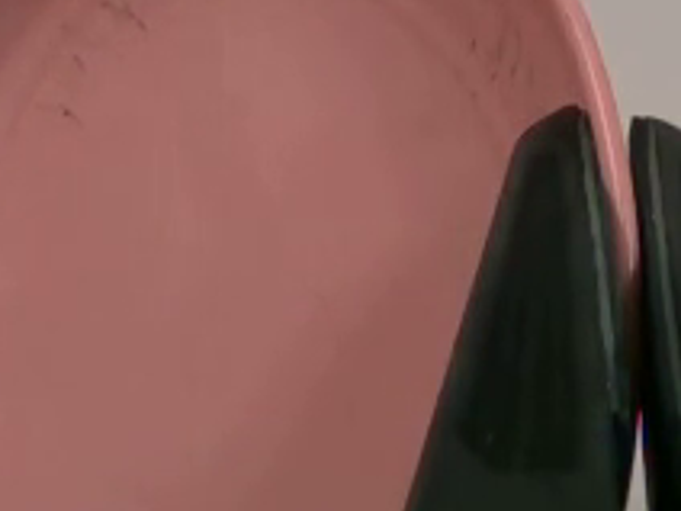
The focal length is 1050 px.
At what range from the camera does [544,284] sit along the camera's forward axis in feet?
0.311

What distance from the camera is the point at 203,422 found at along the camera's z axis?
0.175m

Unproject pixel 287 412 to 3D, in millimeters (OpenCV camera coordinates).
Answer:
(-7, 23, 164)

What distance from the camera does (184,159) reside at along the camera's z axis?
0.184m

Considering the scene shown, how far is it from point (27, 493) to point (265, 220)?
0.065m

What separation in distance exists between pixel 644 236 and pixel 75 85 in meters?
0.126

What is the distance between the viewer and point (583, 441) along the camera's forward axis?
0.264 feet

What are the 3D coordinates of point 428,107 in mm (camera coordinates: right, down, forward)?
(13, -21, 149)

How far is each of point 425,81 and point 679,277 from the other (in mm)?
65

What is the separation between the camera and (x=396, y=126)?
6.04 inches

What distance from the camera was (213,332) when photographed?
0.176 m

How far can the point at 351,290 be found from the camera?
0.158 meters

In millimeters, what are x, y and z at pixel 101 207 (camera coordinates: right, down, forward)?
(-40, -9, 193)

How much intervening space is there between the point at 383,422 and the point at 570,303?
6.3cm

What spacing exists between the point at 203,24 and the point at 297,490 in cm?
7.8

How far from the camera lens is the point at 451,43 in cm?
14.6

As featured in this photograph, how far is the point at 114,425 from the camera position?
186mm
